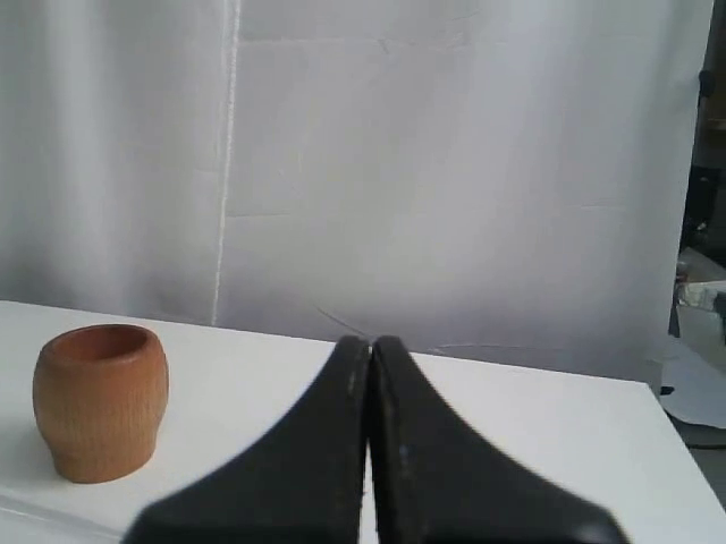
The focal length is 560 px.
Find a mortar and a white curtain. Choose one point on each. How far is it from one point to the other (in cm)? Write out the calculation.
Mortar: at (100, 399), depth ≈ 44.4 cm
White curtain: at (454, 170), depth ≈ 78.7 cm
Difference in the image plane ≈ 40.7 cm
Depth difference = 78.7 - 44.4 = 34.3 cm
Distance = √(difference in the image plane² + depth difference²) = √(40.7² + 34.3²) = 53.2 cm
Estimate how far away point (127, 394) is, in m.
0.46
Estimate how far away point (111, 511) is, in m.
0.44
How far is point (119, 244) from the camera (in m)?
0.88
